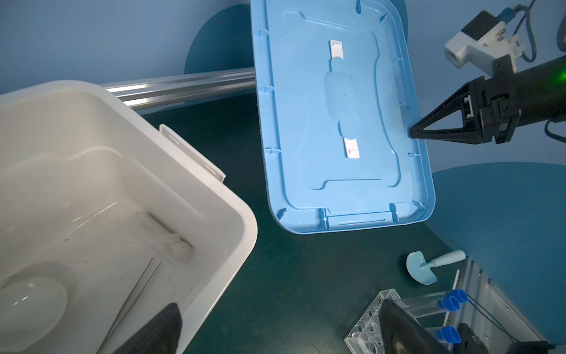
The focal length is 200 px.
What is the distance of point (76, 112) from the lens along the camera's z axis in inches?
7.63

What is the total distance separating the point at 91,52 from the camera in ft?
0.95

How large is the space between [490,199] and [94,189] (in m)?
0.79

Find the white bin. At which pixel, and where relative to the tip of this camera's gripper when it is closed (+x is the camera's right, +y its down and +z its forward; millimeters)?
(214,202), offset (-63, -44, 105)

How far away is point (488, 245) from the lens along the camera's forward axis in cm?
51.7

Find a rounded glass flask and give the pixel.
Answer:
[30,303]

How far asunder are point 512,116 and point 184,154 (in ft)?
1.14

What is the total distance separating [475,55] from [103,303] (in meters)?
0.55

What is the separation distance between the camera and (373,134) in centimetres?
28.0

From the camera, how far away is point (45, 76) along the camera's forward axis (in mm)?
275

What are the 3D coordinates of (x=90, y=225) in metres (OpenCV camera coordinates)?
(-0.266, 0.039, 0.279)

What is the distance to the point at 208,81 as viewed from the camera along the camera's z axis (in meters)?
0.41

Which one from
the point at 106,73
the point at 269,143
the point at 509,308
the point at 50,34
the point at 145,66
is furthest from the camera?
the point at 509,308

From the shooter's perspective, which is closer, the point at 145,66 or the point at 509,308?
the point at 145,66

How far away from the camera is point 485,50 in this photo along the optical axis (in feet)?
0.79

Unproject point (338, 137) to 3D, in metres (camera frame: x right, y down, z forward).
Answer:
(0.079, -0.071, 0.261)

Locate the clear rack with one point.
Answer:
(364, 331)

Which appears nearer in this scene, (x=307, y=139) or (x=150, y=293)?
(x=307, y=139)

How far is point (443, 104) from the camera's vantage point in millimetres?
268

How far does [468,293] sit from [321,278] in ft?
1.46

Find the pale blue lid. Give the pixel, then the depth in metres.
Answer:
(337, 107), 0.269 metres

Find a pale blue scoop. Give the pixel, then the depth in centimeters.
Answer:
(422, 269), 47.9 centimeters
